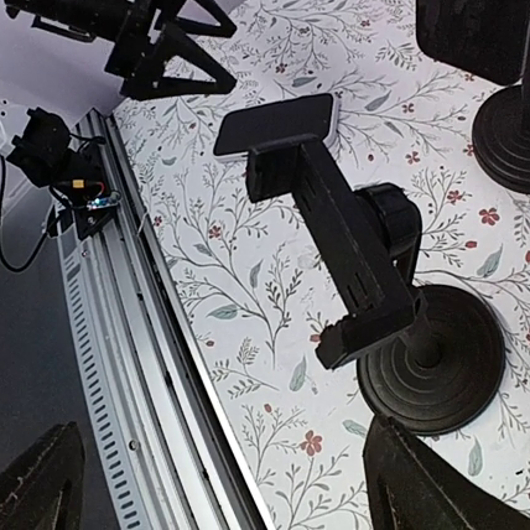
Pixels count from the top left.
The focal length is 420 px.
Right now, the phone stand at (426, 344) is 19.8 cm from the gripper tips.
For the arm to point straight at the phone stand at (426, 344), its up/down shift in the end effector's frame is 8.0 cm down.
